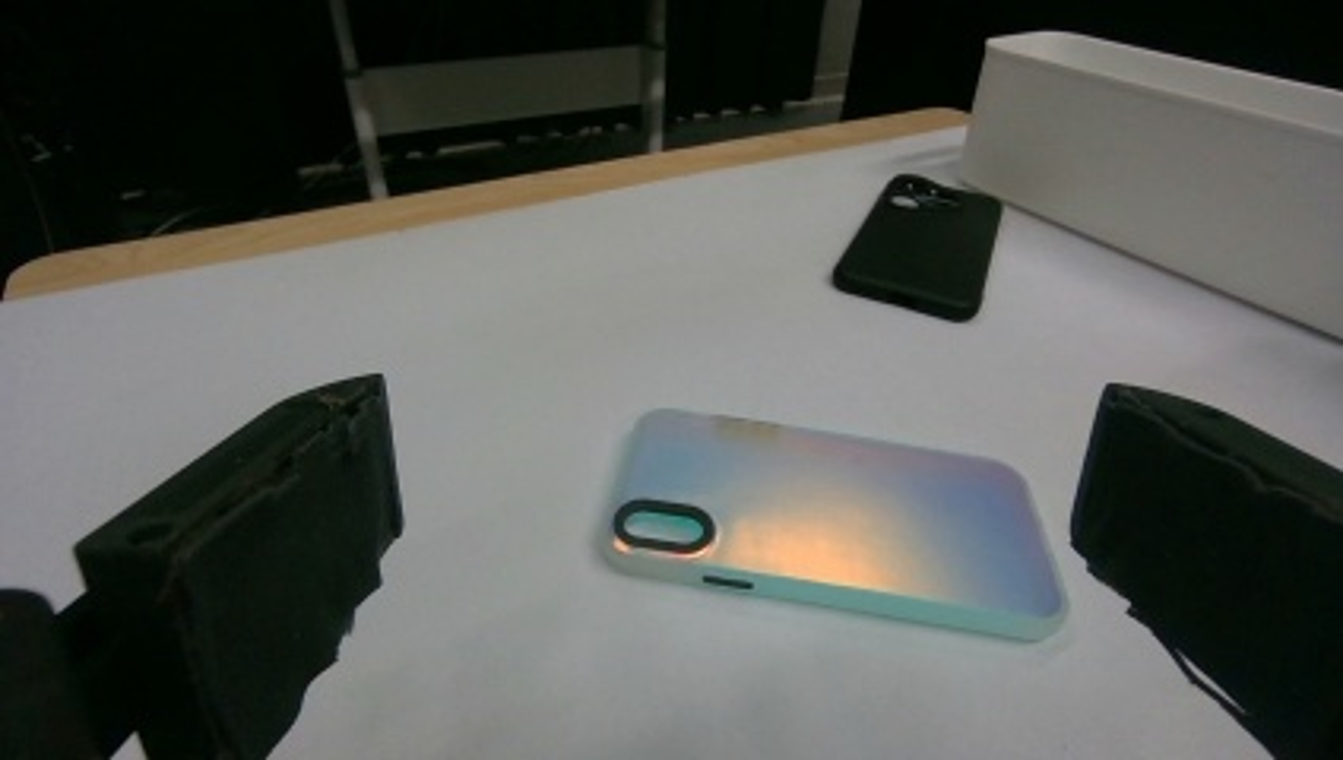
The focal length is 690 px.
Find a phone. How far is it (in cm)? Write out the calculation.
Pixel: (856, 524)
Endpoints: (618, 485), (1050, 556)
Apparent size = √((1050 - 618)² + (556 - 485)²) = 438 px
True size ≈ 14.2 cm
Distance from the camera = focal length · true size / apparent size = 690 · 14.2 / 438 = 22.4 cm
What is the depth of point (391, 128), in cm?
156.8
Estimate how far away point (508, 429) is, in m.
0.27
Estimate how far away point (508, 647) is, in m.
0.19
